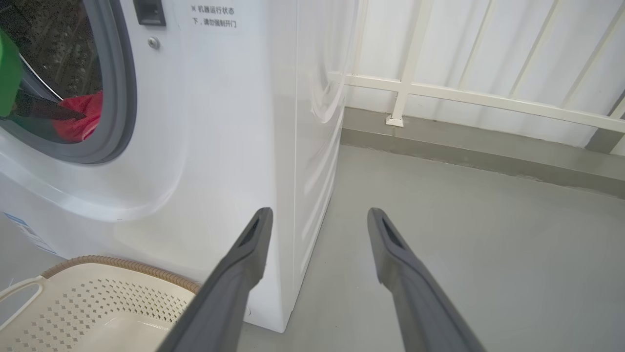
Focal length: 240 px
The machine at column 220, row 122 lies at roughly eighteen centimetres from the camera.
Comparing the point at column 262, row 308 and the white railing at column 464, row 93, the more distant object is the white railing at column 464, row 93.
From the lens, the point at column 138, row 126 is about twenty-three centimetres away.
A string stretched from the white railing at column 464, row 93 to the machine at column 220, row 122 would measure one hundred nine centimetres.
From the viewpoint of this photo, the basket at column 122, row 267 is thirty-seven centimetres away.
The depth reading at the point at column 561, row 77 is eighty-five centimetres.
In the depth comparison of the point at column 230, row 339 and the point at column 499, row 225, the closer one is the point at column 230, row 339.
